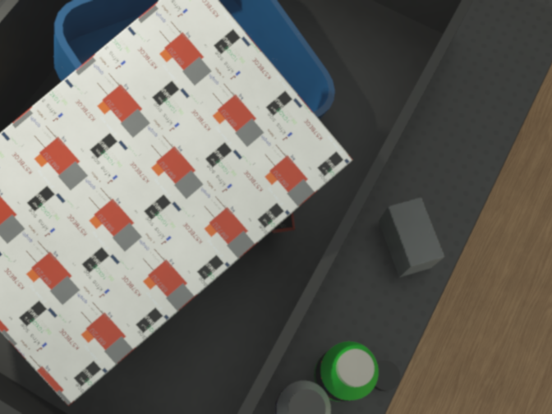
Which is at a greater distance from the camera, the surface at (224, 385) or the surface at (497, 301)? surface at (497, 301)
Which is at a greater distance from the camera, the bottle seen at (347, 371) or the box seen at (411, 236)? box
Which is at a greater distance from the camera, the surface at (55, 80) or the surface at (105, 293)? surface at (55, 80)
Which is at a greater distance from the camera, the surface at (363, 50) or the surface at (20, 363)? surface at (363, 50)
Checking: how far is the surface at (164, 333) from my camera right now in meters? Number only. 0.603
